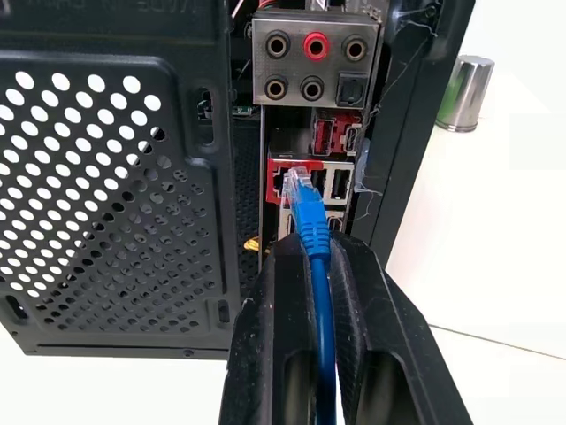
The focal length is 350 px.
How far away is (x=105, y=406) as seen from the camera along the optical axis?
0.602 feet

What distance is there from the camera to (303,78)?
0.112 meters

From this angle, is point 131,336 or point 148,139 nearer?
point 148,139

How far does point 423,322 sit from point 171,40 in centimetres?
9.8

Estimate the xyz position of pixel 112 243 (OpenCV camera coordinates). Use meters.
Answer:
(-0.071, 0.013, 0.148)

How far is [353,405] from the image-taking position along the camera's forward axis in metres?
0.064

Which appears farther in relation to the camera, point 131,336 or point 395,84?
point 131,336

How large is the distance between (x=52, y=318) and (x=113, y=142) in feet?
0.372

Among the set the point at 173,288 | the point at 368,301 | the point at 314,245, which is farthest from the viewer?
the point at 173,288

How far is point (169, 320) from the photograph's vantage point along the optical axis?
18.2cm

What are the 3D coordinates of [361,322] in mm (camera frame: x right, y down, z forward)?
(15, 19, 62)

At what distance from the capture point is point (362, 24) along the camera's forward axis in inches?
4.06

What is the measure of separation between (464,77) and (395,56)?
412mm

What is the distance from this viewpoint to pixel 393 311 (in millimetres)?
65

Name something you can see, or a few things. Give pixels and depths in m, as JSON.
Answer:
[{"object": "port", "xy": [280, 184], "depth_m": 0.135}]

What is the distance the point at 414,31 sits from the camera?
0.328 ft

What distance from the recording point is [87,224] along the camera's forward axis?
14.1 centimetres

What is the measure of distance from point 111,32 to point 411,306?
10.5 centimetres
